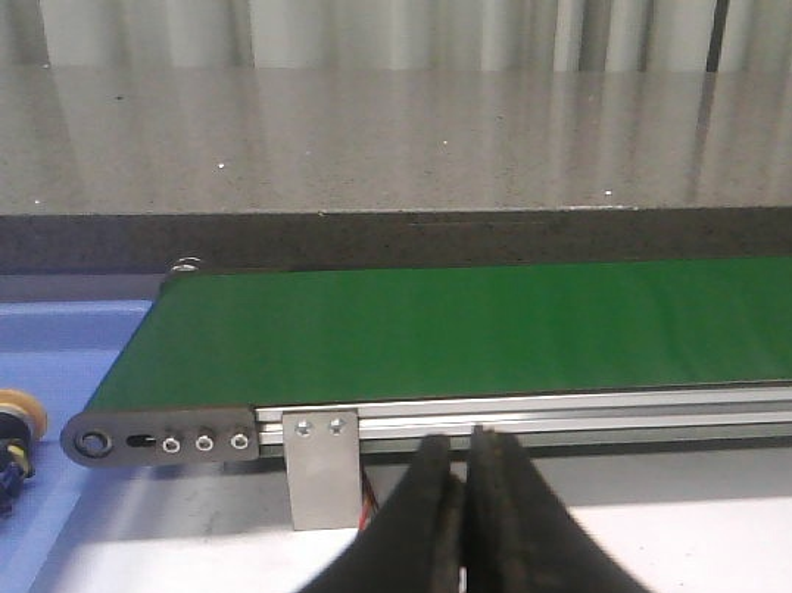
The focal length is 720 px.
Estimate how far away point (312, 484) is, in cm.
34.1
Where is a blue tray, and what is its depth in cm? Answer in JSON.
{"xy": [66, 331], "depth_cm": 49.5}
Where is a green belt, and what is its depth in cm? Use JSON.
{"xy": [560, 325], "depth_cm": 39.6}
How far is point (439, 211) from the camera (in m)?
0.496
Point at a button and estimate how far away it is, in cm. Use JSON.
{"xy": [16, 420], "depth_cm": 37.9}
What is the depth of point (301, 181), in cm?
54.5
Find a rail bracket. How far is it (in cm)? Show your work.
Pixel: (326, 468)
Opposite edges: (287, 472), (361, 467)
Apparent size = √((361 − 287)² + (472 − 467)²) = 74 px
Real size ≈ 3.4 cm
Distance from the camera = focal length × real size ÷ apparent size = 720 × 3.4 ÷ 74 = 33.1 cm
